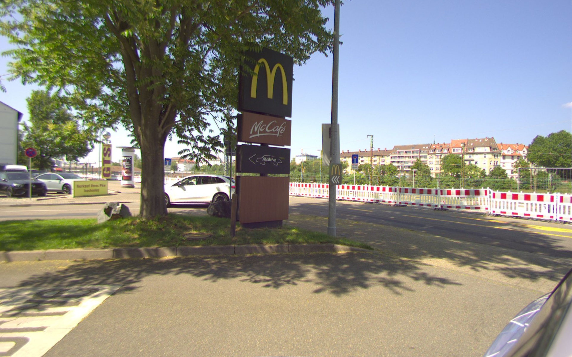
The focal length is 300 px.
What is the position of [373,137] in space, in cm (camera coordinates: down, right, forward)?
(-764, 1906, 6195)

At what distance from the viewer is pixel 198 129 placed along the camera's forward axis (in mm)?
7737

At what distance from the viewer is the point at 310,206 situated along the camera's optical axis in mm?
16096

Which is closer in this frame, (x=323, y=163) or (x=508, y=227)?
(x=323, y=163)

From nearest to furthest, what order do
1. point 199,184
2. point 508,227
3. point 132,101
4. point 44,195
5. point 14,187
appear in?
point 132,101
point 508,227
point 199,184
point 14,187
point 44,195

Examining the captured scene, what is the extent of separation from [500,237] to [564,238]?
1616mm

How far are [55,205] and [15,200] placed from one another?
3.40 meters

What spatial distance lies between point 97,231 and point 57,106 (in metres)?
5.63

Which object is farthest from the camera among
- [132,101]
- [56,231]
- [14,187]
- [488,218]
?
[14,187]

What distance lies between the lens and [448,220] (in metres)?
11.3

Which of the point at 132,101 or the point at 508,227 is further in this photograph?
the point at 508,227

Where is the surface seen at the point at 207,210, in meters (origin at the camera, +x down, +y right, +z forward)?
(1.03, -2.27, 9.02)

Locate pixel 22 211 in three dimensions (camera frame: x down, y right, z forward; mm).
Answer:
(1598, -12039, 13696)

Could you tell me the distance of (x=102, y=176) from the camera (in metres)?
22.7

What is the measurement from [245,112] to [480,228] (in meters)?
8.53

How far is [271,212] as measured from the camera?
7480 mm

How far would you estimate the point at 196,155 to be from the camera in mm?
8012

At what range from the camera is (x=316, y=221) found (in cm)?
1010

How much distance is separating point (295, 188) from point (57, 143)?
16260mm

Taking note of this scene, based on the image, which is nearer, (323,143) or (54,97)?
(323,143)

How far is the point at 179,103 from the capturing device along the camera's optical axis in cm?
636

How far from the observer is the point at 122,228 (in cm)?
627

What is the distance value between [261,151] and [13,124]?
69309mm
